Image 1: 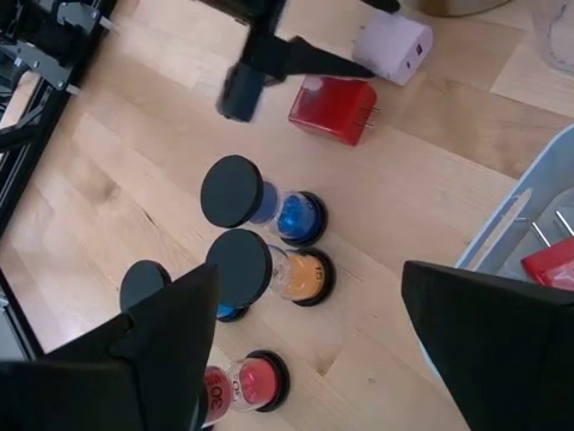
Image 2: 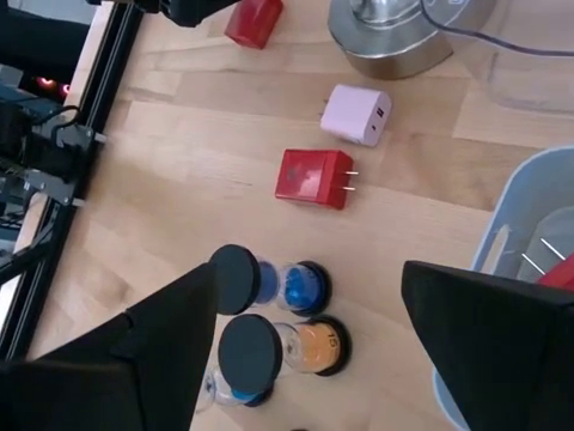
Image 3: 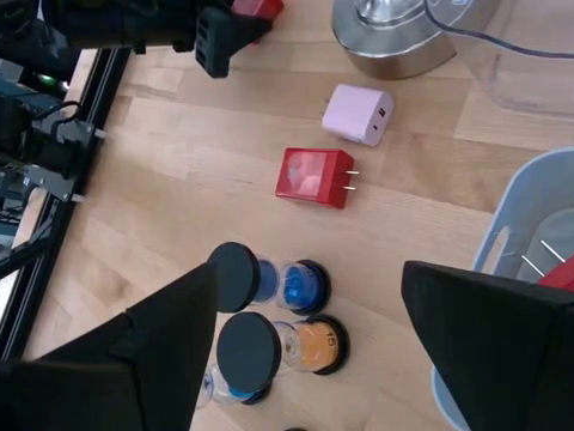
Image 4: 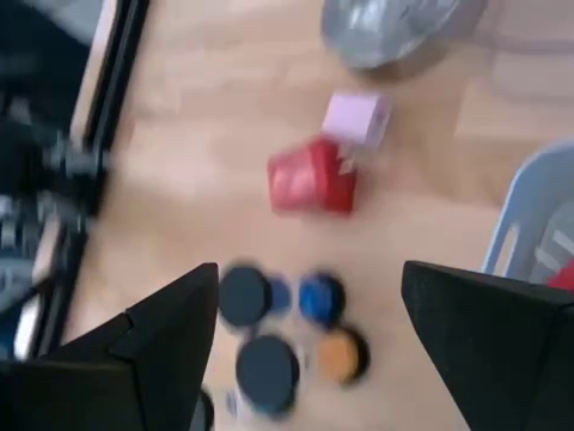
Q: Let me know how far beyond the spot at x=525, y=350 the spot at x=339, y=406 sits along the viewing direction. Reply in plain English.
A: Roughly 24 centimeters farther from the camera.
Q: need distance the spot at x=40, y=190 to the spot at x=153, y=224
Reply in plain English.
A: Best guess: 20 centimeters.
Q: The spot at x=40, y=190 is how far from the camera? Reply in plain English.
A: Roughly 56 centimeters.
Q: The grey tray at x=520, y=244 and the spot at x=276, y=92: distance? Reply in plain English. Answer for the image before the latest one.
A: Somewhere around 27 centimeters.
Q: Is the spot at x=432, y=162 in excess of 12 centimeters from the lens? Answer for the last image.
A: yep
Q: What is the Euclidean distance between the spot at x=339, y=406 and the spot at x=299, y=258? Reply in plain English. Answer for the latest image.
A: About 13 centimeters, straight-line.
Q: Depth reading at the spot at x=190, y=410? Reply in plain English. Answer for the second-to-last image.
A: Maybe 8 centimeters.
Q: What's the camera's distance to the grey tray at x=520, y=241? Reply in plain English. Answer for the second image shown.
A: The depth is 23 centimeters.
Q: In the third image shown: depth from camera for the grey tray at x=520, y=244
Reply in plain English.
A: 23 centimeters, roughly.
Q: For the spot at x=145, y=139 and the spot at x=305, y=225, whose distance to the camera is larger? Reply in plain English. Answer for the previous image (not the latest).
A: Farther: the spot at x=145, y=139
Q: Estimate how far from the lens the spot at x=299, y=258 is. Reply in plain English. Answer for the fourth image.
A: Looks like 35 centimeters.
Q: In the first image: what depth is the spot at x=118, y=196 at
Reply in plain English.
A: I'd say 46 centimeters.
